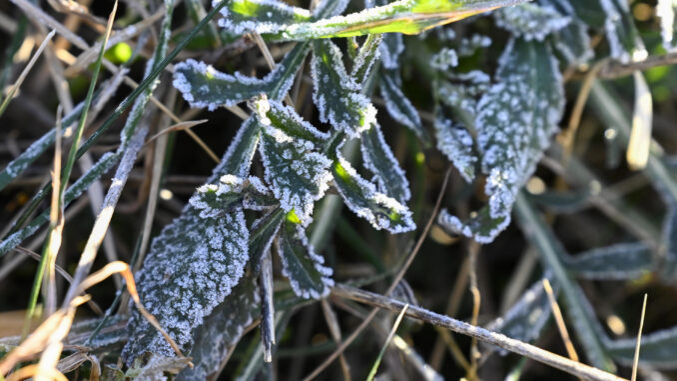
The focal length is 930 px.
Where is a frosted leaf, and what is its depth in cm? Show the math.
Position in the image: (514, 130)
Opposite edges: (484, 240), (538, 44)
Size in the image = sqrt((538 - 484)^2 + (240 - 44)^2) = 203 px
True size ≈ 4.2 cm
Distance = focal length * true size / size in the image = 930 * 4.2 / 203 = 19.2 cm
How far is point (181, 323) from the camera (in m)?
0.16
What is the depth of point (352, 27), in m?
0.16
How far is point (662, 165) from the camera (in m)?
0.23
